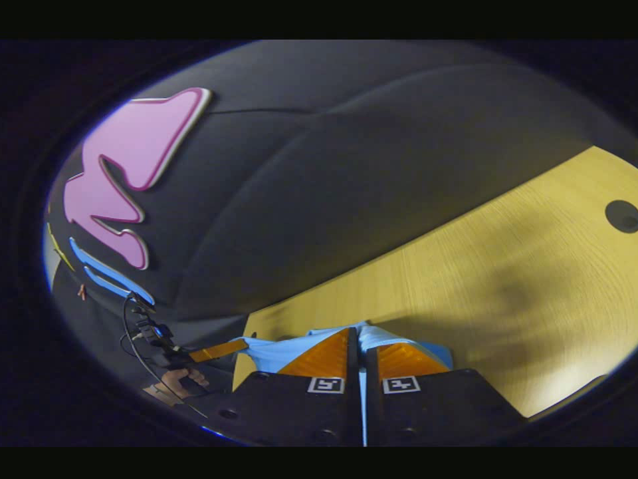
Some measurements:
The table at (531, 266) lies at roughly 13.9 centimetres from the camera.
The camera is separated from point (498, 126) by 14.0 centimetres.
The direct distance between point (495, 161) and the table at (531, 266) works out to 15.4 centimetres.
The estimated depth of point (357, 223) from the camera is 27.9 centimetres.
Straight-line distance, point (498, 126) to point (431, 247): 22.6 centimetres.
